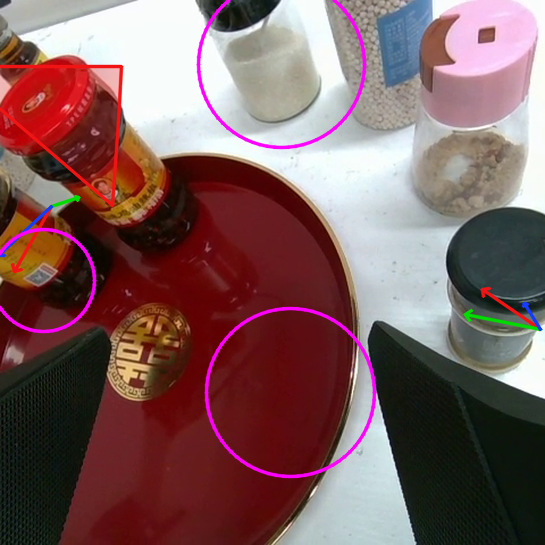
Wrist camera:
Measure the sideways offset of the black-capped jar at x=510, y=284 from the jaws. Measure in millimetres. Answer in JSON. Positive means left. {"left_mm": -92}
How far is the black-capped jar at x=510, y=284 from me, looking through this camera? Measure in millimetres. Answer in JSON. {"value_mm": 150}
